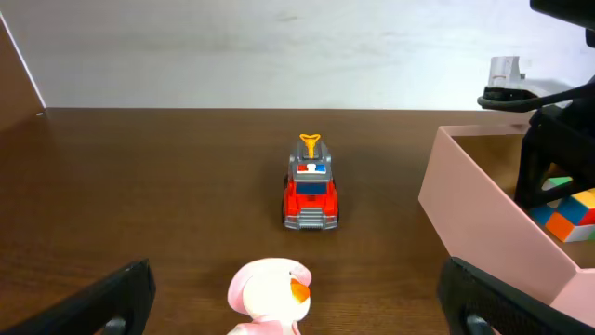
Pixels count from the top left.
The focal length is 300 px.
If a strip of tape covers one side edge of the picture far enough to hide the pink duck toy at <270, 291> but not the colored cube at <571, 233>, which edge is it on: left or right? left
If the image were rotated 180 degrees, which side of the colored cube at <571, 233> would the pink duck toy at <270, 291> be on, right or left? right
